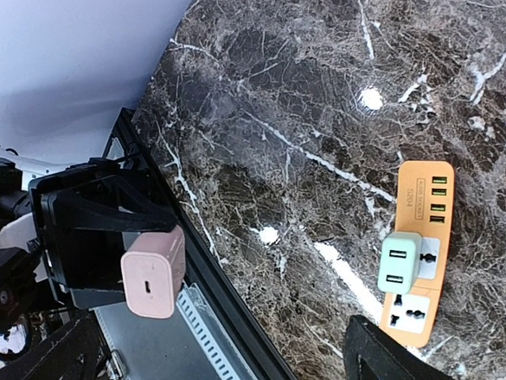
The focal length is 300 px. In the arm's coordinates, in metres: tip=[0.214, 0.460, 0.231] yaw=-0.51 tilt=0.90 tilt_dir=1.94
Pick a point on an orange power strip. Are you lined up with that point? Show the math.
Orange power strip: at (425, 182)
Spot straight below the gripper: (382, 250)
Gap right in the image ≈ 0.046 m
Gap up in the image ≈ 0.060 m
Image right, in the arm's axes = (cos(yaw), sin(yaw)) = (cos(-0.51), sin(-0.51)) = (0.873, -0.488)
Image up, in the arm's axes = (-sin(yaw), cos(yaw)) = (0.488, 0.873)
Move = gap right · image right + gap up · image up = 0.046 · (0.873, -0.488) + 0.060 · (0.488, 0.873) = (0.069, 0.030) m
New position = tip + move = (0.214, 0.460) + (0.069, 0.030) = (0.283, 0.490) m
Distance to move = √(0.069² + 0.030²) = 0.075 m
Lined up (within 0.02 m)? 0.075 ≥ 0.02, so no
